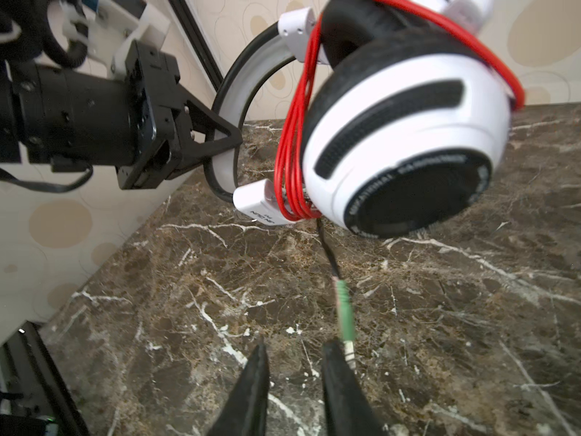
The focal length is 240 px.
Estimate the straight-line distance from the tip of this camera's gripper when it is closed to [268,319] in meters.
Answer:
0.256

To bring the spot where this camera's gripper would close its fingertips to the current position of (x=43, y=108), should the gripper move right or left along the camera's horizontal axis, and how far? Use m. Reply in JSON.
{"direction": "left", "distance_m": 0.140}

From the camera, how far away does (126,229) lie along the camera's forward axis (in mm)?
659

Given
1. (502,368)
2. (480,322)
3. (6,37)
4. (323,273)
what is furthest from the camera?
(323,273)

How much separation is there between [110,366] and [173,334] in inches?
4.20

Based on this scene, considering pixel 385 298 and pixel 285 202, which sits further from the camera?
pixel 385 298

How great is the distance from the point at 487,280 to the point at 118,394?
1.622ft

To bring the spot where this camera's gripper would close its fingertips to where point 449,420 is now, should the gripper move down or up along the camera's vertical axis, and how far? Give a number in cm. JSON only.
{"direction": "down", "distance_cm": 11.7}

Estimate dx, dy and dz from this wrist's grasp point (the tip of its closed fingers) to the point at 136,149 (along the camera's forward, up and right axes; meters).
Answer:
(0.084, 0.095, -0.112)

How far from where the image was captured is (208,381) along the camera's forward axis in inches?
12.32

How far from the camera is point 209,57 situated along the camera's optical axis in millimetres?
735

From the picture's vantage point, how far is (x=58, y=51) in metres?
0.158

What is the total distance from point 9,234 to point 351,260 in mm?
659

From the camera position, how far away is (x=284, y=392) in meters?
0.273

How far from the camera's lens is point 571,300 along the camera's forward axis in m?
0.233

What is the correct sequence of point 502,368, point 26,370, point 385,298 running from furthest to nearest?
1. point 26,370
2. point 385,298
3. point 502,368

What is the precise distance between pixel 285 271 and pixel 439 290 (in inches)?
8.01

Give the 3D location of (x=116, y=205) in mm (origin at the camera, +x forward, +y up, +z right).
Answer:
(633, 30, -443)

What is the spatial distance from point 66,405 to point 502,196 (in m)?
0.676

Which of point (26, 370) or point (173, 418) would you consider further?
point (26, 370)

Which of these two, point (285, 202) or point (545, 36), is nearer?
point (285, 202)

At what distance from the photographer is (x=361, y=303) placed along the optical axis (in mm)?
305

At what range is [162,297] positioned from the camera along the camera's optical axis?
436 mm

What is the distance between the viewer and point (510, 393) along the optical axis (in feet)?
0.688

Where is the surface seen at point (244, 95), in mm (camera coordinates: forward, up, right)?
(250, 118, -47)

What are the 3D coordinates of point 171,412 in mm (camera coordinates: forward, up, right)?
(306, -223, -146)

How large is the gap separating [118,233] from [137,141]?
585 millimetres
